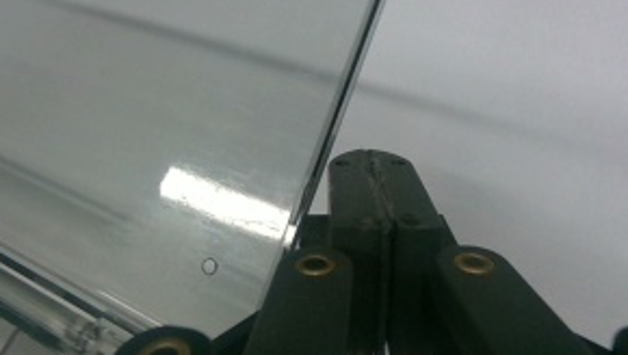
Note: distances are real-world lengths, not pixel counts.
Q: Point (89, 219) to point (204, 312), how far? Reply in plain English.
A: ~52 millimeters
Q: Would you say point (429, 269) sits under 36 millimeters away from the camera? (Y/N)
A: N.
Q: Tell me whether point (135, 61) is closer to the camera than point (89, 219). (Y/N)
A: N.
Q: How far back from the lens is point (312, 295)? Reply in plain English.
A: Somewhere near 65 millimeters.
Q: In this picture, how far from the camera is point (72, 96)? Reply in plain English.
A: Looks like 177 millimeters.
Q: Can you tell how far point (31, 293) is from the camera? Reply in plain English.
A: 145 millimeters, roughly.
